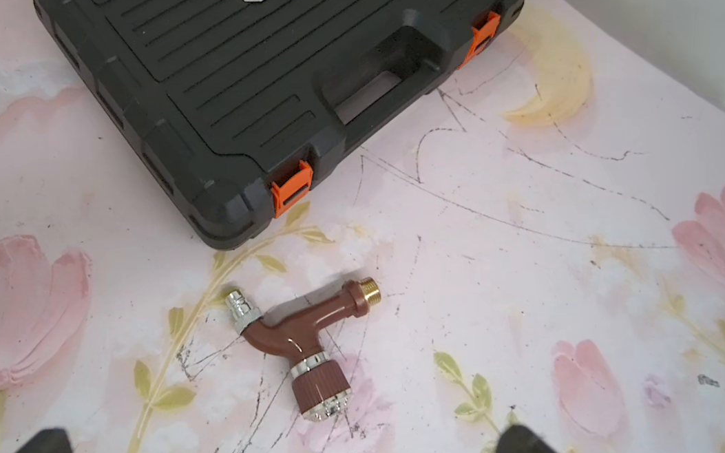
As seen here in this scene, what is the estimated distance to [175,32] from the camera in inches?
13.33

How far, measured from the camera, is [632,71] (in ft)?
1.749

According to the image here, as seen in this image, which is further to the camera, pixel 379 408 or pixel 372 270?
pixel 372 270

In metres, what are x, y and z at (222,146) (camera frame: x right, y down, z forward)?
(-0.101, -0.054, 0.315)

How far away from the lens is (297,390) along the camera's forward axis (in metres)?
0.331

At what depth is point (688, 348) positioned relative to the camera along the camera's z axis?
44.3 cm

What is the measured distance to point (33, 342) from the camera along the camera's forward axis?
0.317 m

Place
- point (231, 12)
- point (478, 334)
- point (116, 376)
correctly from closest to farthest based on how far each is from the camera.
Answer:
1. point (116, 376)
2. point (231, 12)
3. point (478, 334)

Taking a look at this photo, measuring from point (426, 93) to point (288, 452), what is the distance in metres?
0.296

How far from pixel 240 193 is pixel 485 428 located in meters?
0.248

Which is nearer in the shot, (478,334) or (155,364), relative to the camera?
(155,364)

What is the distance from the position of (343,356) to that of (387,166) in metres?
0.162

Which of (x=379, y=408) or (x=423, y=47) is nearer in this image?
(x=379, y=408)

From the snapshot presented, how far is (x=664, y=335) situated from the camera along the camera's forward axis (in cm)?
44.2

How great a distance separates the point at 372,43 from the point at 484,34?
114mm

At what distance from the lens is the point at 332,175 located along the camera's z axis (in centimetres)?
41.7

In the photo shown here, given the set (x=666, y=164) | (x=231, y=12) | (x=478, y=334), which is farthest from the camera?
(x=666, y=164)

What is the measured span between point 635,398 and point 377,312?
8.26 inches

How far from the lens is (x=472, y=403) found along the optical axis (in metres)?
0.385

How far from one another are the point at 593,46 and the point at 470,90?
0.156 meters

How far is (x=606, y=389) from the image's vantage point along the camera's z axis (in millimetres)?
414

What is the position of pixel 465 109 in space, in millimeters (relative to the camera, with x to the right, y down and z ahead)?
(96, -109, 471)

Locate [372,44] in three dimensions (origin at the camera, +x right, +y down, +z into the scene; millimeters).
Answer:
(5, -141, 381)
